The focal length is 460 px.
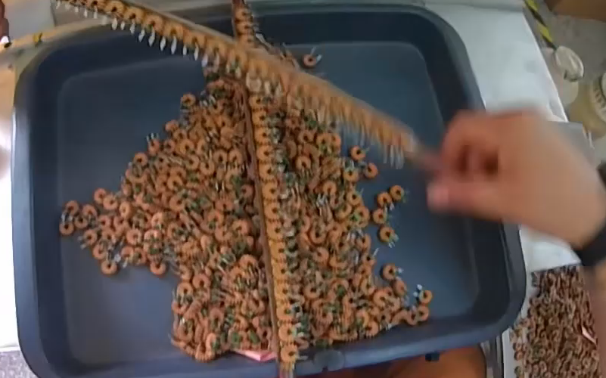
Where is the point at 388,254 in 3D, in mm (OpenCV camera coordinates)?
(68, 50, 362)

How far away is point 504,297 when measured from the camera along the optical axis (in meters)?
0.337

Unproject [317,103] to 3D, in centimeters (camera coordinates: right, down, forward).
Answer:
(0.9, -5.0, 27.0)

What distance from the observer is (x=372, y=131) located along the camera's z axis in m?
0.278

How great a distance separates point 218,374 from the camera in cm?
29.4

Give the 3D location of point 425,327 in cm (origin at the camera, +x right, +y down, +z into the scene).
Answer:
(9.8, 10.4, 34.2)

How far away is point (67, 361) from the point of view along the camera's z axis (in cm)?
28.8

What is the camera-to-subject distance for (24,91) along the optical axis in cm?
32.7

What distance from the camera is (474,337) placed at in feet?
1.061

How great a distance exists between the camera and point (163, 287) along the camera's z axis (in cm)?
33.4

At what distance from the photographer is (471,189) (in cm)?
27.1

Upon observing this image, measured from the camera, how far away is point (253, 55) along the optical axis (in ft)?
0.882
